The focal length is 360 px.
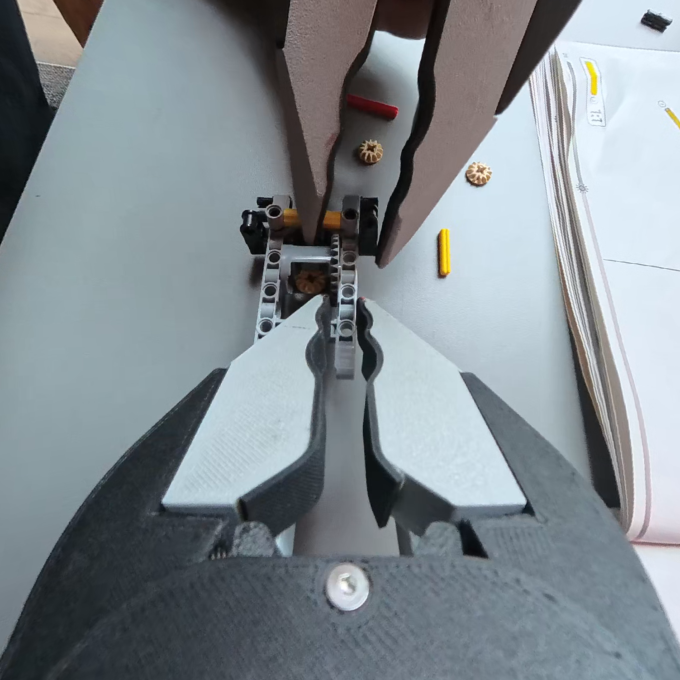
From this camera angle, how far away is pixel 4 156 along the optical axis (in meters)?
0.162

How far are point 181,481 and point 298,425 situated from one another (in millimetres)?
25

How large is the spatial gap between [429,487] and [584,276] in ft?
0.508

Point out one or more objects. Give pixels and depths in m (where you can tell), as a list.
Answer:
- red axle (371,107): 0.191 m
- tan gear (310,279): 0.151 m
- open instruction booklet (672,301): 0.166 m
- dark gear (335,263): 0.142 m
- yellow axle (334,219)
- small grey lego assembly (273,273): 0.145 m

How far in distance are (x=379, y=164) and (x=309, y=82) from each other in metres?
0.082

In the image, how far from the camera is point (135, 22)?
0.199 m

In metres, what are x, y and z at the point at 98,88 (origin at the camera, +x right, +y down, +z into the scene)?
(-0.124, -0.129, 0.188)

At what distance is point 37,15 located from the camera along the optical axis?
3.429 feet

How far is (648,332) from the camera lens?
0.518 feet

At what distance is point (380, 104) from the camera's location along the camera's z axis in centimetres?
19.0

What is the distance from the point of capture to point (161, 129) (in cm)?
18.4

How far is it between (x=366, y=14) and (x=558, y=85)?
15.4 cm

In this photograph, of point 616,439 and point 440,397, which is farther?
point 616,439

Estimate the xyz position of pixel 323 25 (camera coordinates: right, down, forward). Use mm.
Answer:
(-5, -91, 104)

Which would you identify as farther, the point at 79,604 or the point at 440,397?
the point at 440,397

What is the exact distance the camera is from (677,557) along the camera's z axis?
14.5 centimetres

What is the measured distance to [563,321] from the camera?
0.172 meters

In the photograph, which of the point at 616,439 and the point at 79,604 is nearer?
the point at 79,604
